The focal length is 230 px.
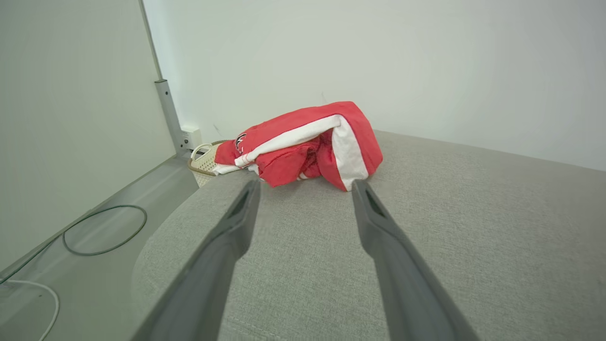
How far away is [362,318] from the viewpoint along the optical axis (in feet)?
0.659

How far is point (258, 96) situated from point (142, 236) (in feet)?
1.929

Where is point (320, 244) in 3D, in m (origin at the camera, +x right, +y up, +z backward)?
(0.021, -0.091, -0.258)

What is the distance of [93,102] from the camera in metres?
0.629

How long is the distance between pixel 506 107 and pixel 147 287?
0.779 metres

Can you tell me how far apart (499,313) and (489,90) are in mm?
543

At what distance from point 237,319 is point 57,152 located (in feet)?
2.285

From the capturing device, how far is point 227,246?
0.245 ft

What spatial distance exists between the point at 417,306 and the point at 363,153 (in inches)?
10.09

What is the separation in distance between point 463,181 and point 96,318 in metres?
0.810

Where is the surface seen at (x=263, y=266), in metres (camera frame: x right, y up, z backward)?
(-0.039, -0.109, -0.242)

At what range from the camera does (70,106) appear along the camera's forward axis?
579mm

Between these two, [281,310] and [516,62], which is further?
[516,62]

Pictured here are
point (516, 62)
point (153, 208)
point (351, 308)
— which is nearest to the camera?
point (351, 308)

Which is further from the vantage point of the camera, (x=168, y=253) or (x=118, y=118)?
(x=118, y=118)

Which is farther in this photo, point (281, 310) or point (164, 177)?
point (164, 177)

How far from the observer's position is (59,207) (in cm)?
59.7

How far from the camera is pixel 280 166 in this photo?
0.280 metres

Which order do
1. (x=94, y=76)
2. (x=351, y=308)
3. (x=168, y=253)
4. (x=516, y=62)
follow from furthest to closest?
(x=94, y=76), (x=516, y=62), (x=168, y=253), (x=351, y=308)

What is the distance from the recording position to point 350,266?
237 mm

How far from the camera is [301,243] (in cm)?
26.1

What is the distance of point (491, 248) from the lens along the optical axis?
239 millimetres

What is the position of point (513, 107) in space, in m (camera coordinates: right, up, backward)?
(0.514, 0.135, -0.536)
